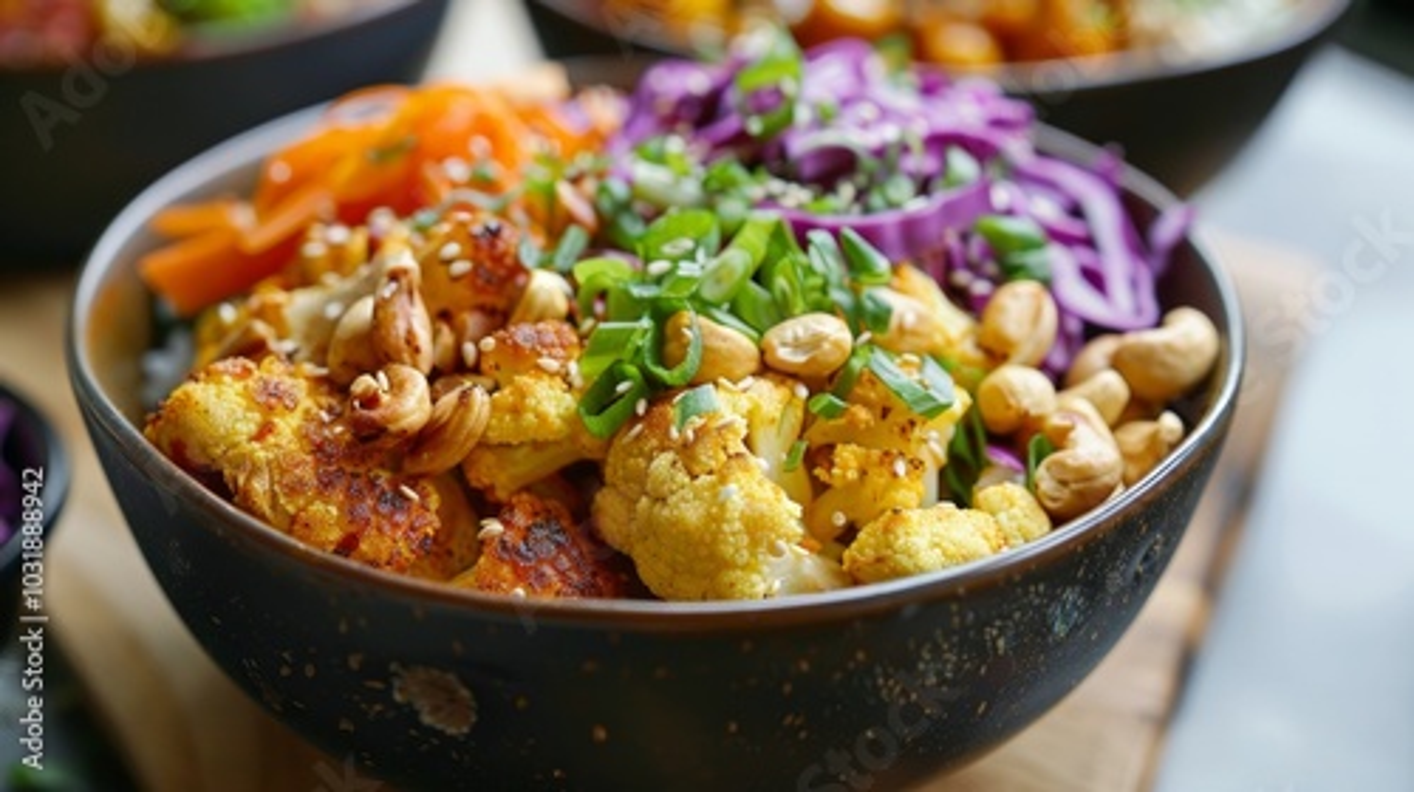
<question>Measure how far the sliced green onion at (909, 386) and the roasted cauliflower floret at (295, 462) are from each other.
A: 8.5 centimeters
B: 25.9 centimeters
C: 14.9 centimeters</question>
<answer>A</answer>
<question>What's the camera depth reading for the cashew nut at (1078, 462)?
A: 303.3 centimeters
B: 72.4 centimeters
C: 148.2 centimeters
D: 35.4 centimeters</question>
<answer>D</answer>
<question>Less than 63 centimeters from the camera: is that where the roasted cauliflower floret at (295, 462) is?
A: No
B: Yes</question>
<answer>B</answer>
